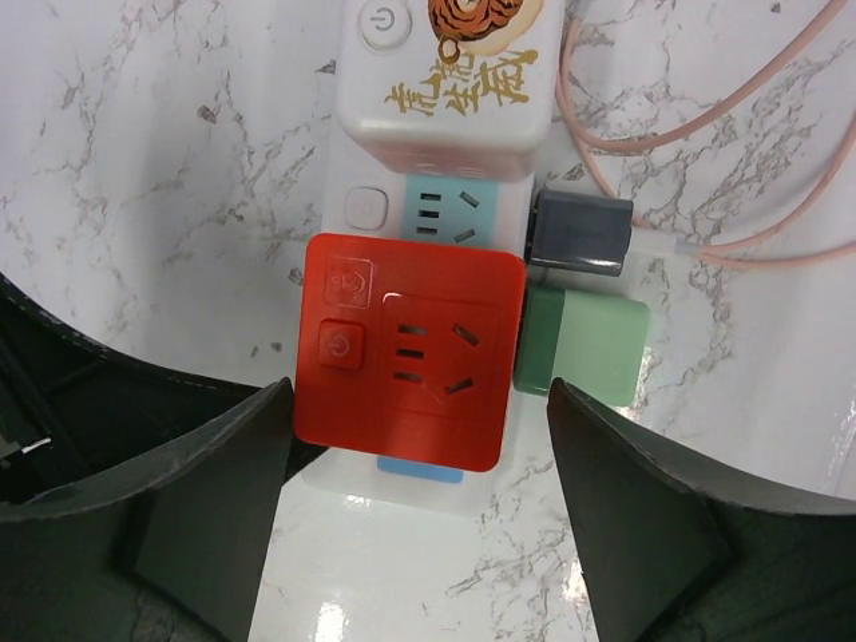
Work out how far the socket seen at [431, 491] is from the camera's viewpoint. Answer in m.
0.203 m

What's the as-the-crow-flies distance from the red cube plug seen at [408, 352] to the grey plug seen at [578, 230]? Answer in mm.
85 mm

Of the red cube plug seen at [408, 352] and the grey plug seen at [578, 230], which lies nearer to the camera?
the red cube plug

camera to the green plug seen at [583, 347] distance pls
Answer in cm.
19.0 cm

